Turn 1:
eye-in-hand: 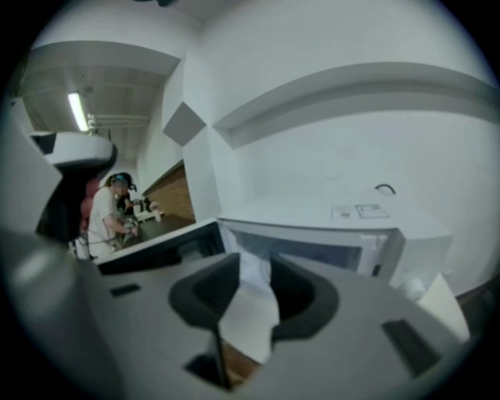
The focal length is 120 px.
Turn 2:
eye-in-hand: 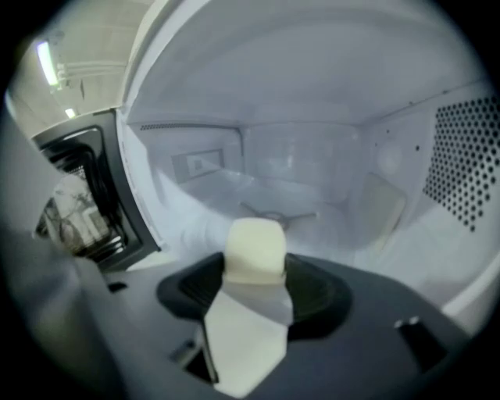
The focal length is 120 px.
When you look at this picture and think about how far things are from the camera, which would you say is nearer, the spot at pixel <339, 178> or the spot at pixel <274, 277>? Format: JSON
{"answer": "spot at pixel <274, 277>"}
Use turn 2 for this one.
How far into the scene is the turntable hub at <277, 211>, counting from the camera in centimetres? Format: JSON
{"answer_cm": 23.4}
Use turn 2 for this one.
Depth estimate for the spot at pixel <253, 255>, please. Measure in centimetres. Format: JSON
{"answer_cm": 9.2}
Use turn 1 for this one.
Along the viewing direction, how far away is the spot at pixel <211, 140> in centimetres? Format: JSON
{"answer_cm": 66.0}
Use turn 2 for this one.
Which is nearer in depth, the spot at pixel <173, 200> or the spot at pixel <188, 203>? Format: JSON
{"answer": "spot at pixel <173, 200>"}
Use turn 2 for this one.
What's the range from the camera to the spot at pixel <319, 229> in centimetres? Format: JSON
{"answer_cm": 18.7}
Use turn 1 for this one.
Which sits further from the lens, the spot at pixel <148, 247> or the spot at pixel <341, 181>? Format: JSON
{"answer": "spot at pixel <341, 181>"}
